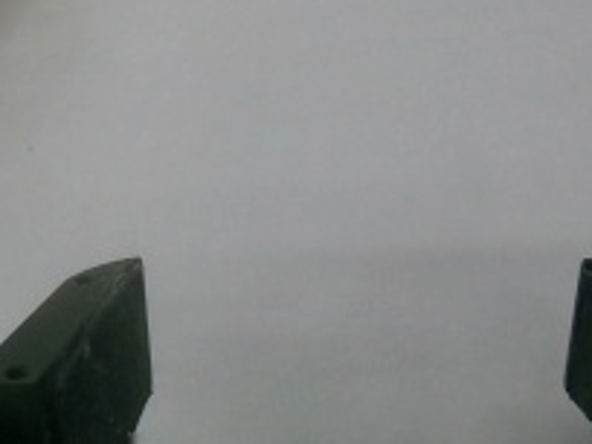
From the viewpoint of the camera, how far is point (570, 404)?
11.3 cm

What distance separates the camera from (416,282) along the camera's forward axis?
0.139 meters

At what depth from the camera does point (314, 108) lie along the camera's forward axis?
0.623 feet

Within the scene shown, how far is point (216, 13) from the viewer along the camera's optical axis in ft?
0.797

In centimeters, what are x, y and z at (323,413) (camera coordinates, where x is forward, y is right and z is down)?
(12.1, 0.5, 3.8)

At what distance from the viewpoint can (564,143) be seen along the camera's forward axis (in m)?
0.159

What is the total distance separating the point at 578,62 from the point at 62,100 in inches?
6.54

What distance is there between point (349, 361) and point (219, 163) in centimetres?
7.7

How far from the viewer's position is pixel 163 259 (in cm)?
15.9

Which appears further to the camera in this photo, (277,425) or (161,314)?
(161,314)

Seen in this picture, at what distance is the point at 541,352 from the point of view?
4.75 inches

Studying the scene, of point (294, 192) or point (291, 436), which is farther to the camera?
point (294, 192)

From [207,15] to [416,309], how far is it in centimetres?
15.7

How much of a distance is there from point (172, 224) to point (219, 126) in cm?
4.1

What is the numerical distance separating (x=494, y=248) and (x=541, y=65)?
0.071 meters

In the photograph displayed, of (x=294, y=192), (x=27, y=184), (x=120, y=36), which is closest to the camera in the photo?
(x=294, y=192)

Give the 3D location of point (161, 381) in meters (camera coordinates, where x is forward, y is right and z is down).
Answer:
(0.134, -0.029, 0.034)

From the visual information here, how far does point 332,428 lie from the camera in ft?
0.390

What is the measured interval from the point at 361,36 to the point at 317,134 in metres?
0.050

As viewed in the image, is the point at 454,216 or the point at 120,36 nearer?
the point at 454,216

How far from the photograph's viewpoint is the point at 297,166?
6.81 inches

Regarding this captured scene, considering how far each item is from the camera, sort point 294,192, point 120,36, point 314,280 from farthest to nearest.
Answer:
1. point 120,36
2. point 294,192
3. point 314,280

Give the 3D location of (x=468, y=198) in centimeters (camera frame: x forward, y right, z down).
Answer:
(15.3, 4.2, -0.5)
